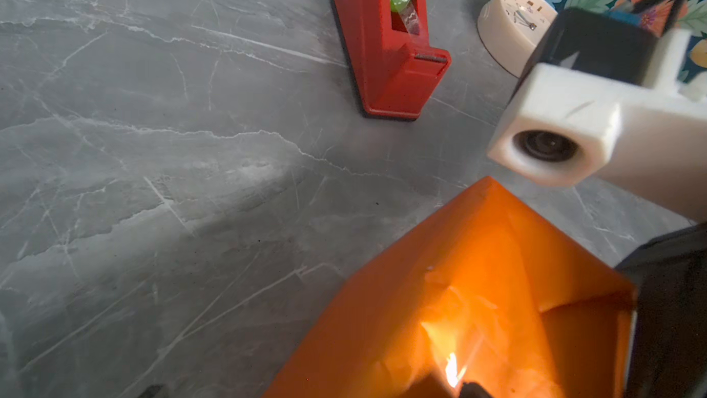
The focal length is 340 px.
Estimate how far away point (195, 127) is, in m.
0.251
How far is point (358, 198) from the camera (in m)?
0.276
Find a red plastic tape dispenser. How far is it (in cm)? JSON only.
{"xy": [392, 31], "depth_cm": 29.1}
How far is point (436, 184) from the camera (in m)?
0.313
